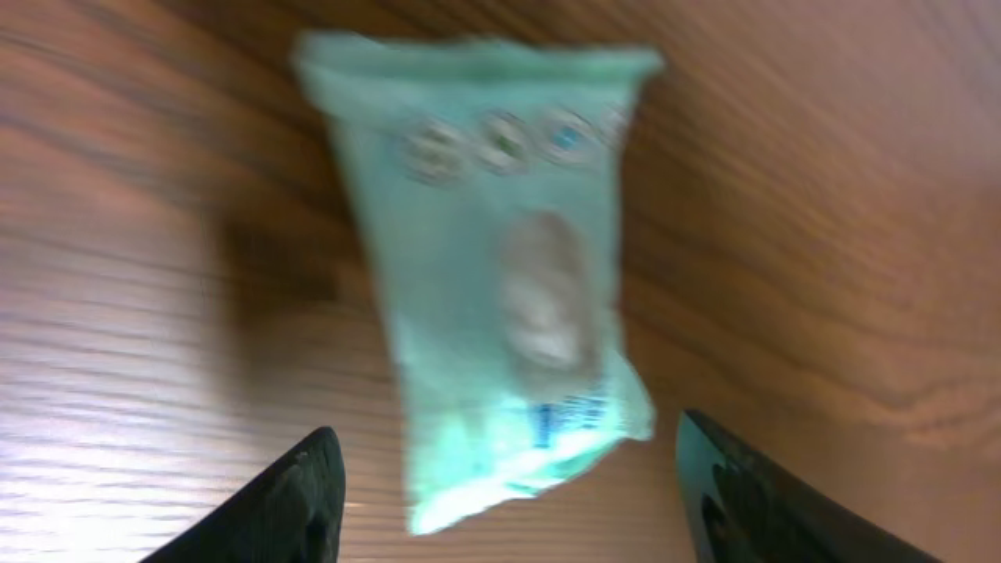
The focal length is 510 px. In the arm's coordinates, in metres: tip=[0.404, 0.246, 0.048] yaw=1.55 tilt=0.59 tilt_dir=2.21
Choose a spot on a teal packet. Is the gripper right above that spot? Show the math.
Teal packet: pixel (477, 124)
Where the gripper would land: (421, 402)
Gap right in the image: about 0.012 m
Gap up in the image: about 0.069 m
Image right, in the arm's axes = (cos(yaw), sin(yaw)) = (cos(1.55), sin(1.55)) = (0.021, 1.000)
Image up, in the arm's axes = (-sin(yaw), cos(yaw)) = (-1.000, 0.021)
Move = gap right * image right + gap up * image up = 0.012 * (0.021, 1.000) + 0.069 * (-1.000, 0.021) = (-0.069, 0.013) m
New position = tip + move = (0.404, 0.246) + (-0.069, 0.013) = (0.335, 0.259) m
Distance to move = sqrt((-0.069)^2 + 0.013^2) = 0.070 m
Lined up (within 0.02 m)? 0.070 >= 0.02, so no
